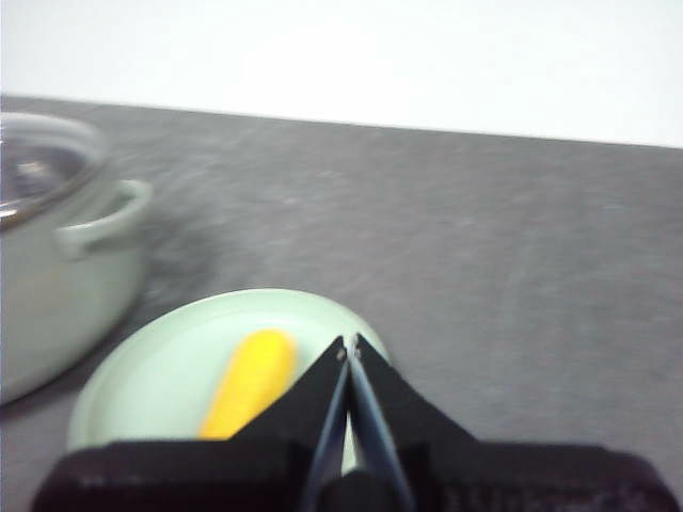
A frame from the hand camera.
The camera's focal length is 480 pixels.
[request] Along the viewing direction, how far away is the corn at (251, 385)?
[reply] about 30.7 cm
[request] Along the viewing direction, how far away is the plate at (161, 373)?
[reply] about 35.8 cm
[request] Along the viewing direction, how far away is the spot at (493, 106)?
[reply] about 74.7 cm
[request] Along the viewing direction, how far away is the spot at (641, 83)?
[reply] about 67.8 cm
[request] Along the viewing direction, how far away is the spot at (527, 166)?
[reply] about 66.4 cm
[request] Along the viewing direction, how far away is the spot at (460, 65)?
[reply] about 72.7 cm
